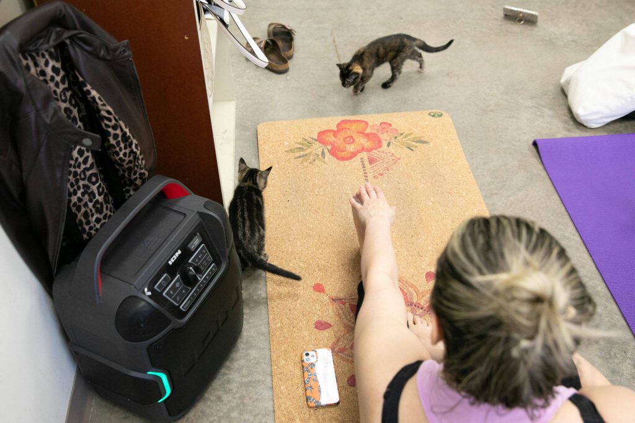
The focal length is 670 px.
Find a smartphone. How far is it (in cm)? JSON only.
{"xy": [319, 378], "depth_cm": 150.2}
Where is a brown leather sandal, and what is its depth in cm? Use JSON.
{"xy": [271, 55], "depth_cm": 242.9}
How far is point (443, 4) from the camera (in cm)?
285.4
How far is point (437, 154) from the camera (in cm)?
205.1
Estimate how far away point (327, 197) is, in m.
1.899
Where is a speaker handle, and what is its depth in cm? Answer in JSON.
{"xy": [113, 231], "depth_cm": 120.0}
